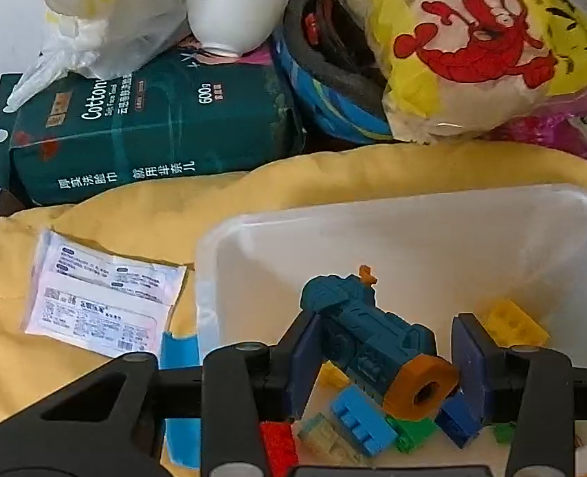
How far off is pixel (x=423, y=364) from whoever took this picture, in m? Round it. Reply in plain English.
From the look of it, pixel (x=423, y=364) is 0.12 meters from the camera.
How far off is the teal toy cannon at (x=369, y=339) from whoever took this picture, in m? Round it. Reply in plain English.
From the look of it, the teal toy cannon at (x=369, y=339) is 0.13 meters from the camera.
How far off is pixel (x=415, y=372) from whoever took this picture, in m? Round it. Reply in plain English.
From the look of it, pixel (x=415, y=372) is 0.12 meters from the camera.
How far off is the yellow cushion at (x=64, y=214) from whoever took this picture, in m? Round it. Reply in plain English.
From the look of it, the yellow cushion at (x=64, y=214) is 0.40 meters from the camera.
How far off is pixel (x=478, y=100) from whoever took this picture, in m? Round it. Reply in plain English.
From the look of it, pixel (x=478, y=100) is 0.37 meters from the camera.
